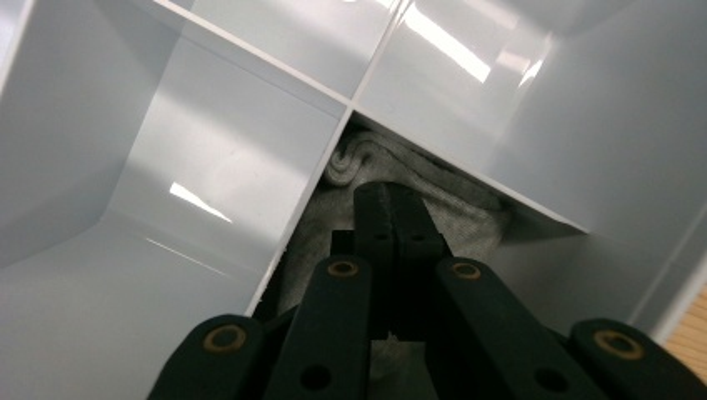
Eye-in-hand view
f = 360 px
Note to self: check how much farther the spot at 119,185 is from the camera than the spot at 674,197.
(A) 6 cm
(B) 4 cm
A
Which of the spot at 225,70 or the spot at 54,374 is the shorter distance from the camera?
(A) the spot at 54,374
(B) the spot at 225,70
A
The spot at 185,284 and the grey folded cloth located at 467,219: which of them is farther from the lens?
(A) the spot at 185,284
(B) the grey folded cloth located at 467,219
A
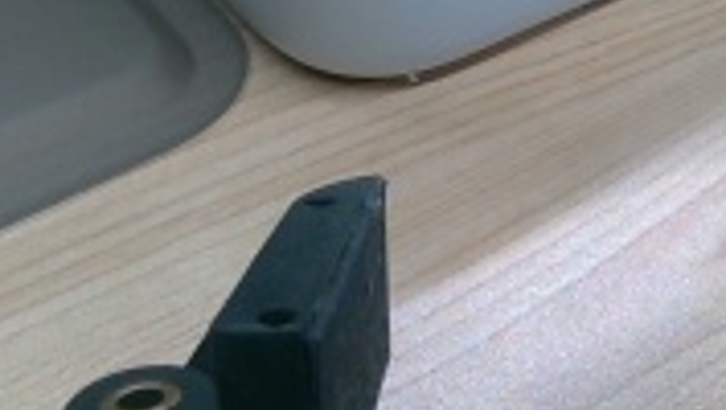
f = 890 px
Note to self: check how much farther the spot at 707,79 is from the camera than the spot at 576,403.
(A) 5 cm
(B) 3 cm
A
Which of the spot at 55,321 or the spot at 79,18 is the shorter distance from the camera?
(A) the spot at 79,18
(B) the spot at 55,321
B
The spot at 137,407 and the spot at 170,129: which of them is farther from the lens?
(A) the spot at 137,407
(B) the spot at 170,129
B
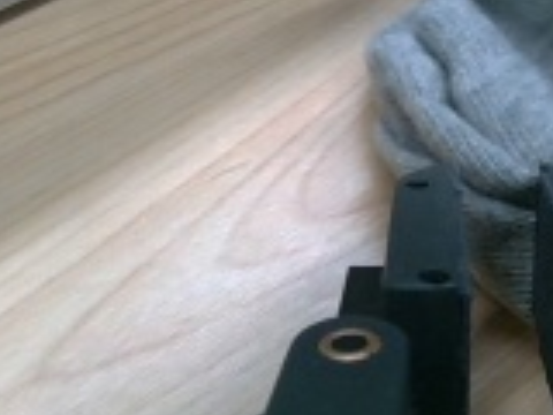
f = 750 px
Note to self: check how much farther the spot at 209,15 is from the camera than the spot at 516,351.
(A) 5 cm
(B) 9 cm
A
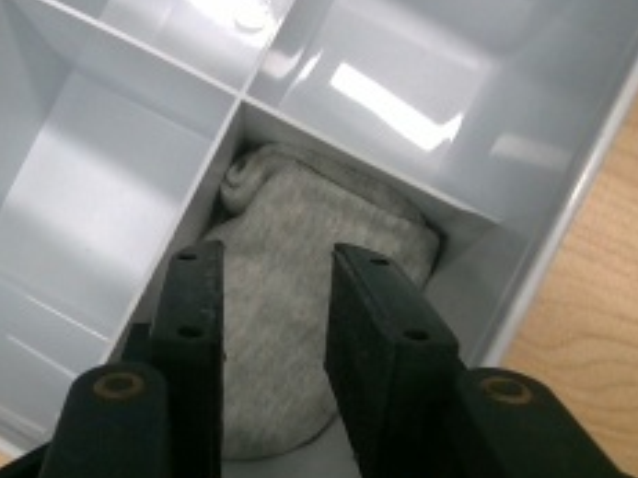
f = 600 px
Note to self: check how much farther the spot at 114,308 is from the camera than the rolled grey sock located at 307,219.
(A) 3 cm
(B) 6 cm
A
